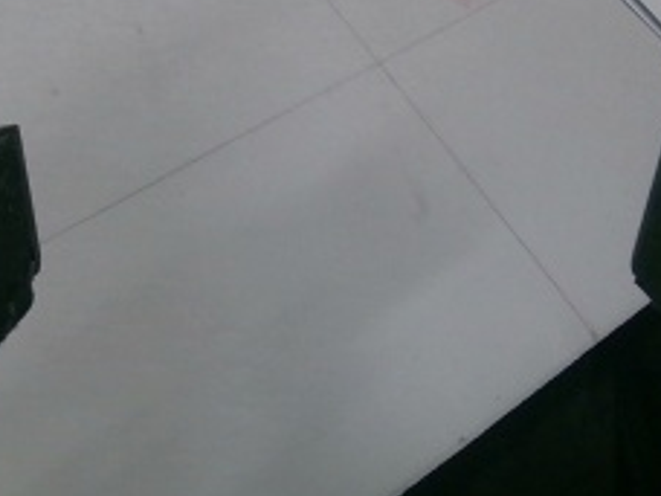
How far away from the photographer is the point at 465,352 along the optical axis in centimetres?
17.8

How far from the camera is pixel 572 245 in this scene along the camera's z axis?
0.19 metres

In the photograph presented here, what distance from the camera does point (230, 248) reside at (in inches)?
6.97

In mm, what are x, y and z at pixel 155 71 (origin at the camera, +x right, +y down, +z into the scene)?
(-55, -55, 192)

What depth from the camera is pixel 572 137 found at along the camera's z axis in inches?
8.09

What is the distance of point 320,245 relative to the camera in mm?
181

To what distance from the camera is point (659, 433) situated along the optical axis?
0.565ft

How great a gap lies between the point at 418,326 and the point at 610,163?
85 mm

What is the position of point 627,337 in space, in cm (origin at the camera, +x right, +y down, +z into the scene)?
(8.4, 2.5, 18.6)

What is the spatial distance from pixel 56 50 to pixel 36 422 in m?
0.11

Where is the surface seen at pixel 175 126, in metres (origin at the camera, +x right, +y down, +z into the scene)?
(-0.047, -0.037, 0.186)

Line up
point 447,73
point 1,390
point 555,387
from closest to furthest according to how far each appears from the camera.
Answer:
1. point 1,390
2. point 555,387
3. point 447,73

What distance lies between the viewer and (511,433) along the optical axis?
172mm

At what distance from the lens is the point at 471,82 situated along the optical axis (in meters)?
0.21

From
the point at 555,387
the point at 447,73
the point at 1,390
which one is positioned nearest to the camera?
the point at 1,390

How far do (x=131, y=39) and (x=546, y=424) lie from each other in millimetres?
167

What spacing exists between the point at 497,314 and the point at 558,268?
2.5cm

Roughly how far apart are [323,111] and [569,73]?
0.283ft

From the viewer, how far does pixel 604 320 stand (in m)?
0.19

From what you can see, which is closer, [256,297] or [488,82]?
[256,297]

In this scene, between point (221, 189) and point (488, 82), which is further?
point (488, 82)

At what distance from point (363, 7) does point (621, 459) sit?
0.514ft

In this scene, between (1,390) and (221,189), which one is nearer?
(1,390)
